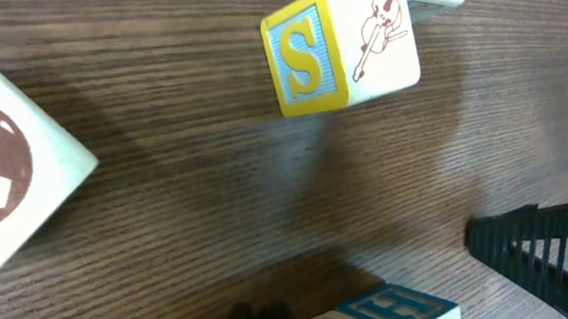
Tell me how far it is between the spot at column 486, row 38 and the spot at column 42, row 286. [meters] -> About 0.207 m
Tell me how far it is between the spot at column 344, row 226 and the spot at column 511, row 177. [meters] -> About 0.118 m
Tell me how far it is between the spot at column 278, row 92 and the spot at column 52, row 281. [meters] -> About 0.080 m
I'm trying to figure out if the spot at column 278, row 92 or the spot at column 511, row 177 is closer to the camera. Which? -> The spot at column 278, row 92
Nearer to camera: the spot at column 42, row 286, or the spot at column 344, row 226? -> The spot at column 42, row 286
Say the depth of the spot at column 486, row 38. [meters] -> About 0.196 m
